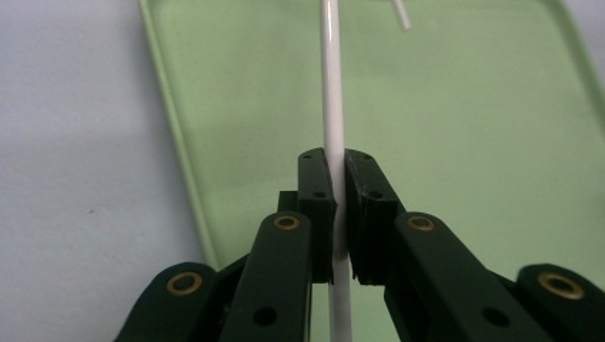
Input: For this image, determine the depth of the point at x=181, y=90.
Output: ~0.132 m
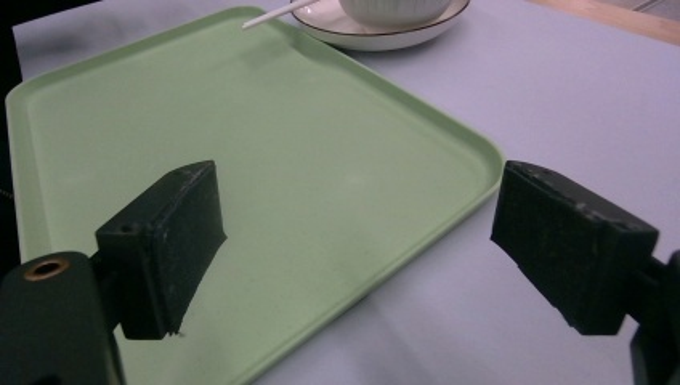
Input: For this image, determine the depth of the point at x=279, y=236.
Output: ~0.202 m
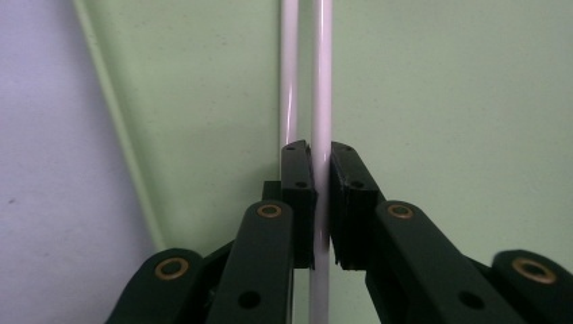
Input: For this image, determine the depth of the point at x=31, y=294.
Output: ~0.085 m
